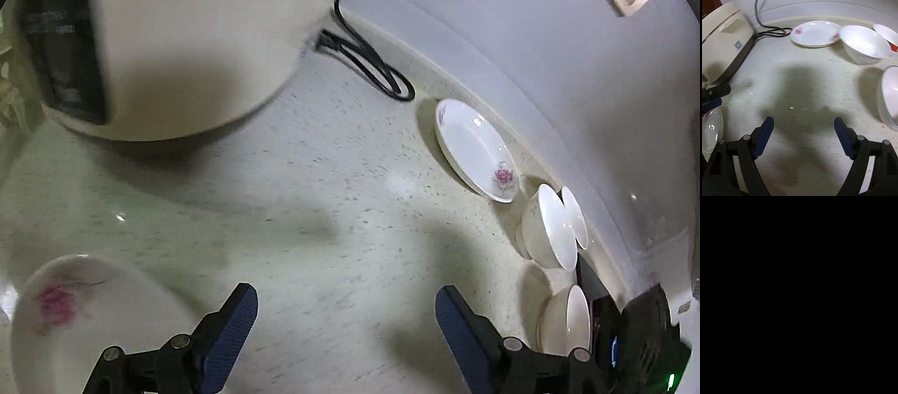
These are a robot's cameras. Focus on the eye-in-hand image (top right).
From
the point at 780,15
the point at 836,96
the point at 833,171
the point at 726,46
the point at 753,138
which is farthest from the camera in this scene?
the point at 780,15

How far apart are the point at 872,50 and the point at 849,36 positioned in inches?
2.73

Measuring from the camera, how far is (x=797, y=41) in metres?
0.234

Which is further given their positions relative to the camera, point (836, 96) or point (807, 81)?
point (807, 81)

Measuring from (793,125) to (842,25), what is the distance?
0.320 m

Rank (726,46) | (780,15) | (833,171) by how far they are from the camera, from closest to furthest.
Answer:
(833,171), (726,46), (780,15)

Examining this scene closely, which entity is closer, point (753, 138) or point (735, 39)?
point (753, 138)

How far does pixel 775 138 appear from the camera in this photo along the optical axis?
155 millimetres

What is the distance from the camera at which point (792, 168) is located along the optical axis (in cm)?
12.8

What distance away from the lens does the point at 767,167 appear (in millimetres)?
134

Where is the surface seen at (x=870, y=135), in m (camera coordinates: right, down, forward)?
(0.112, 0.062, 0.119)

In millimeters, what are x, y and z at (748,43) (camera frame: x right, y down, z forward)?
(-174, -177, 253)

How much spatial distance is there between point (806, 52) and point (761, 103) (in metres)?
0.155

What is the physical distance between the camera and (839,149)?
12.5 cm

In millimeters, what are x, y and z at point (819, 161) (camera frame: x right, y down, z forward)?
(28, 97, 124)

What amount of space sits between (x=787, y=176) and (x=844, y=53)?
274mm

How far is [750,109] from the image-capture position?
191 millimetres

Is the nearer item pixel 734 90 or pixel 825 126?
pixel 825 126

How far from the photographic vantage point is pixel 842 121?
9.8 cm

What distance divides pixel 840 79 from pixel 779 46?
0.199 m

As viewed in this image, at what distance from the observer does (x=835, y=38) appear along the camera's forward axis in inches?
8.42

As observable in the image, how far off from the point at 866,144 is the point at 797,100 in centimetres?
13.2

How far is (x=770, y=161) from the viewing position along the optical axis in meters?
0.138
